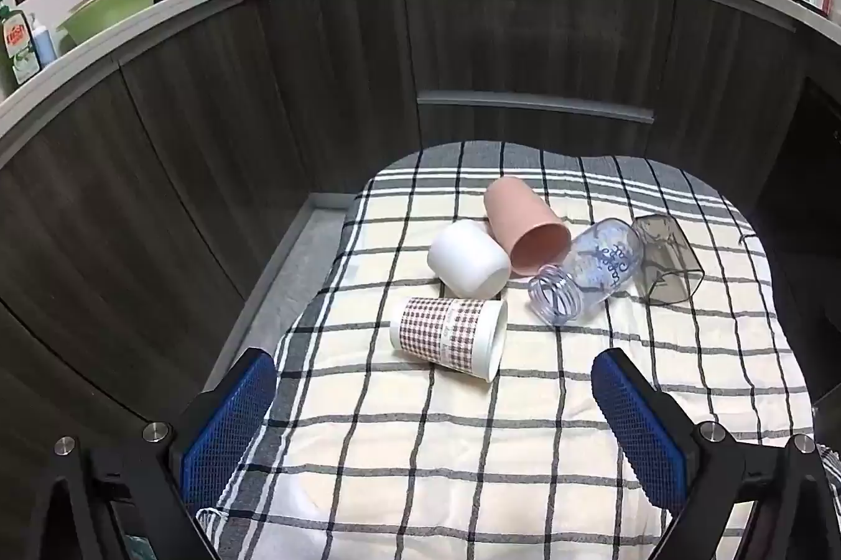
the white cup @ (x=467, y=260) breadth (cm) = 8.3
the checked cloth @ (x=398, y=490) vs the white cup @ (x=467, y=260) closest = checked cloth
